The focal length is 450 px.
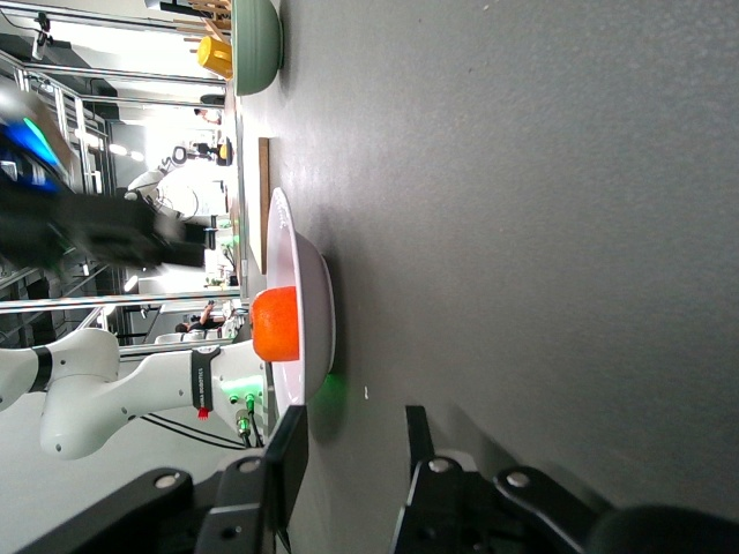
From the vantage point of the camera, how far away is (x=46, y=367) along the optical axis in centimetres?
77.3

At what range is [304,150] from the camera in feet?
1.445

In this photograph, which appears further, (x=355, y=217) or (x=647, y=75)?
(x=355, y=217)

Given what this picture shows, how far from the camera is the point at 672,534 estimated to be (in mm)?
89

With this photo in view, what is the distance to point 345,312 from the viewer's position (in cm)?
31.9

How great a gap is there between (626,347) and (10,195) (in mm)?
456

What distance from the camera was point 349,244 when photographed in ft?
0.989

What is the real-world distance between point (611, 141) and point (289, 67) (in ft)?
1.574

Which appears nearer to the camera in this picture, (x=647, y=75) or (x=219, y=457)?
(x=647, y=75)

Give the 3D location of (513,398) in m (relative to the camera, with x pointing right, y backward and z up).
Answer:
(0.043, -0.138, -0.037)

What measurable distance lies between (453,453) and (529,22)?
145mm

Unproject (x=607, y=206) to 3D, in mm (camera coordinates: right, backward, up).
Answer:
(53, -101, 16)

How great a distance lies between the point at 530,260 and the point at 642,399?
0.154ft

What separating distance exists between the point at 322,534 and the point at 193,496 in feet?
1.236

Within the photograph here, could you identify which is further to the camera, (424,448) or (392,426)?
(392,426)

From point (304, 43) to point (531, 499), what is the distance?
0.430 meters

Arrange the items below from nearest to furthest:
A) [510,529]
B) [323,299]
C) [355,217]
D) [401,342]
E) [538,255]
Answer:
[510,529] < [538,255] < [401,342] < [355,217] < [323,299]

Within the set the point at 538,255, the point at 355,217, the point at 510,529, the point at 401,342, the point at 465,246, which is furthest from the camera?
the point at 355,217

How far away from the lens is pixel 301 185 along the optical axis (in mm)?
462

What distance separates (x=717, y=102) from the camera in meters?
0.078

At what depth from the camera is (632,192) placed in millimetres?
95

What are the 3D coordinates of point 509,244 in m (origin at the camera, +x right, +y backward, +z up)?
(0.042, -0.136, 0.011)

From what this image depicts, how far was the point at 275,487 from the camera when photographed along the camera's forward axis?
12.3 centimetres
